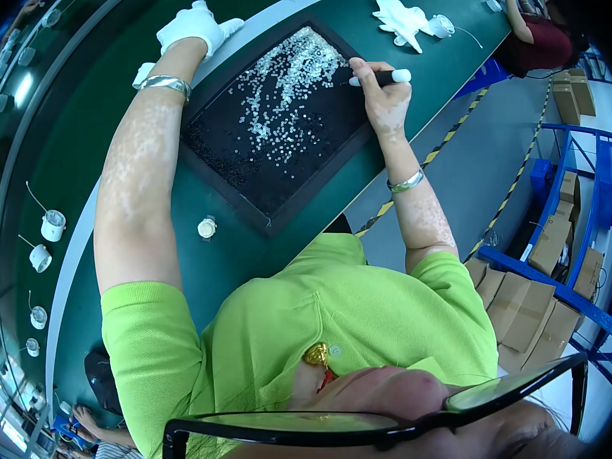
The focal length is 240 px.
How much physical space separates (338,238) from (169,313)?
378 millimetres

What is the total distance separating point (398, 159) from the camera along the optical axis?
0.301 meters

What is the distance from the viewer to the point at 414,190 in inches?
12.43

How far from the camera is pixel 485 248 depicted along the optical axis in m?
1.511

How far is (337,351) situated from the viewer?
19.7 centimetres

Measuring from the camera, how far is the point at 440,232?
321 millimetres

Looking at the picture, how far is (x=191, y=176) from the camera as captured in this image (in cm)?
29.5

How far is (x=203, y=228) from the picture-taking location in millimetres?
313

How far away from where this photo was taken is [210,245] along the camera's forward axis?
335mm

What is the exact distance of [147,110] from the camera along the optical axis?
157mm

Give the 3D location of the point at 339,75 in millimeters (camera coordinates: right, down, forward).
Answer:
(54, -237, 301)

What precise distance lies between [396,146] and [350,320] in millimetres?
231

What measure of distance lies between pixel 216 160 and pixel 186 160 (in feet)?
0.144

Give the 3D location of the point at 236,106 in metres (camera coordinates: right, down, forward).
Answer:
(-0.093, -0.172, 0.285)

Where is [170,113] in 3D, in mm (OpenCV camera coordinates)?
(-125, -113, 176)
